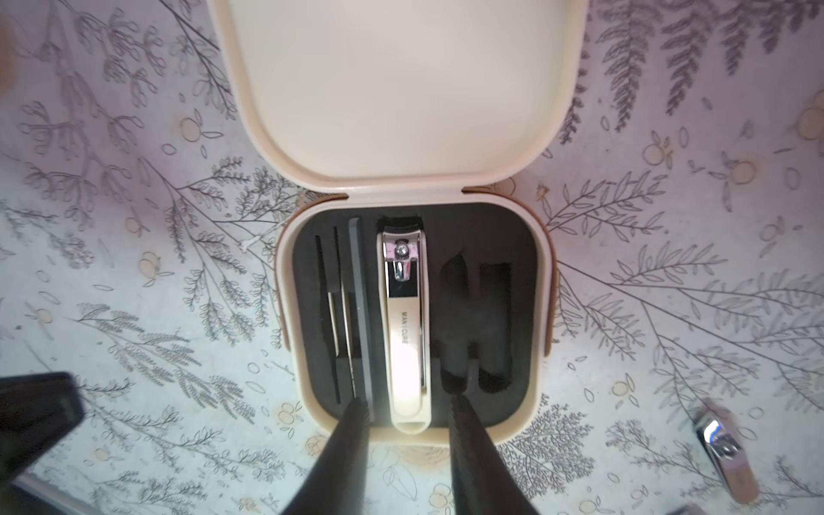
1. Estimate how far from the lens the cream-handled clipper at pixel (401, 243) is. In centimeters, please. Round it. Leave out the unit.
11
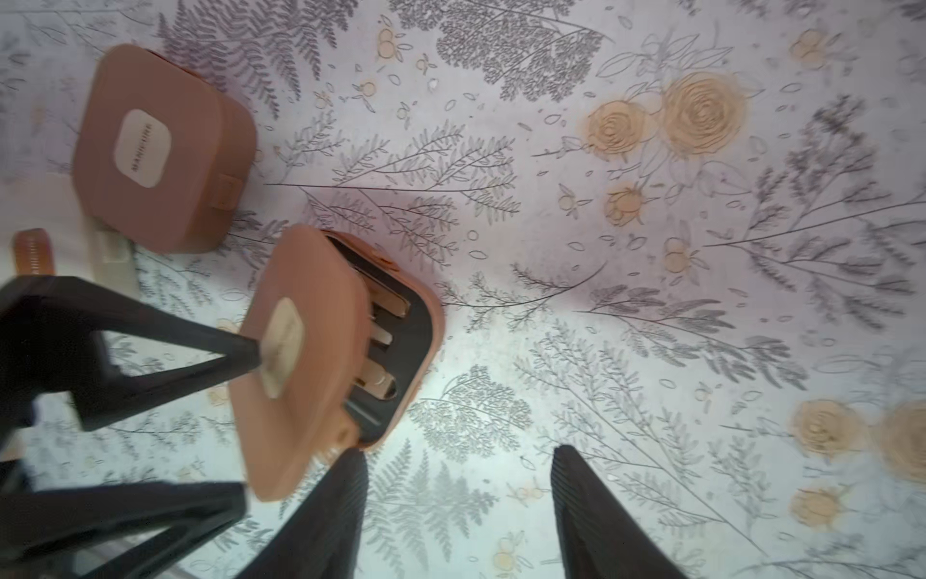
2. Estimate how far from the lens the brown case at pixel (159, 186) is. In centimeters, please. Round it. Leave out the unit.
21
